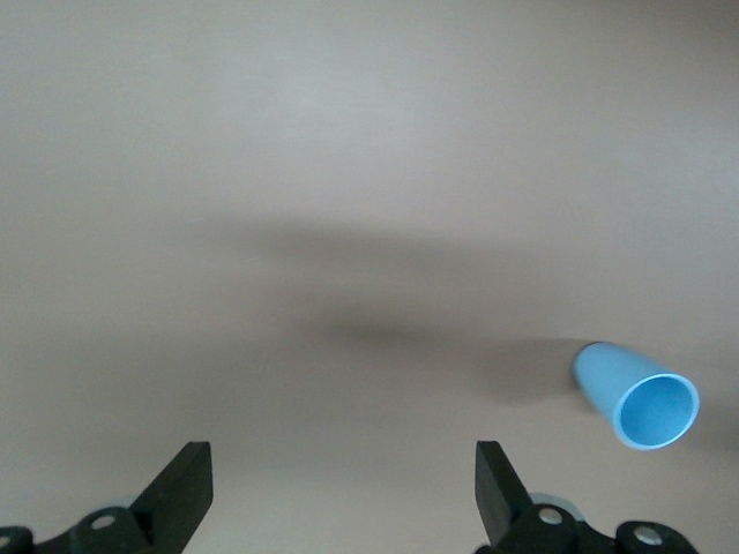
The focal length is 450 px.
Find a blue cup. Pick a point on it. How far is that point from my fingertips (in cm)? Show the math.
Where the fingertips would meet: at (345, 451), depth: about 16.4 cm
Blue cup: at (650, 403), depth: about 41.9 cm
Ahead = object depth - fingertip depth = 41.9 - 16.4 = 25.5 cm
Right of the fingertips: about 27.3 cm
Down from the fingertips: about 5.3 cm
Distance = sqrt(ahead^2 + right^2 + down^2) = sqrt(25.5^2 + 27.3^2 + 5.3^2) = 37.7 cm
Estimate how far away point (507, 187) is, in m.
0.412
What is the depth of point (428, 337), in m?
0.448
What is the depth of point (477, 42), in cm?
37.6
